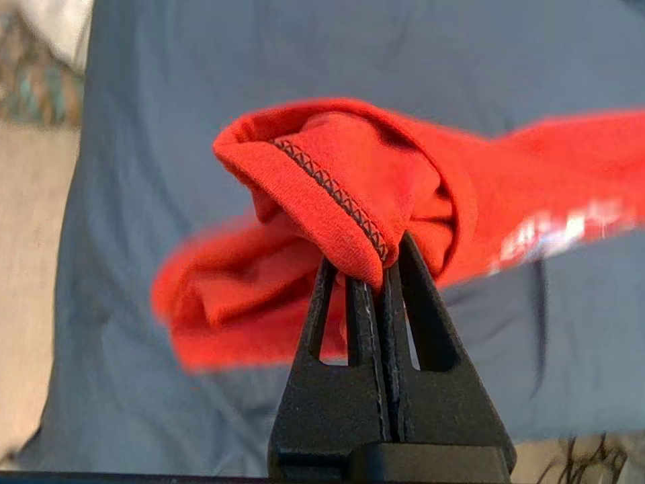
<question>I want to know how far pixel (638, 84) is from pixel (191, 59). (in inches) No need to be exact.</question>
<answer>36</answer>
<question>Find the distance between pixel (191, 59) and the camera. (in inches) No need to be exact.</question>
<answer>20</answer>
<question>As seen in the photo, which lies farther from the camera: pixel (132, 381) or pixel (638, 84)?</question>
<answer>pixel (638, 84)</answer>
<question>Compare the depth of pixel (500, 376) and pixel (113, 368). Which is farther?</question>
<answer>pixel (500, 376)</answer>
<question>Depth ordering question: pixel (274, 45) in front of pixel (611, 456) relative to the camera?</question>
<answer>Yes.</answer>
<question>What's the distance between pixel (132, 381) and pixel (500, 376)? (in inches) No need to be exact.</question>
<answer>18</answer>
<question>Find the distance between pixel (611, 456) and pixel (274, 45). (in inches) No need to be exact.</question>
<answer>58</answer>
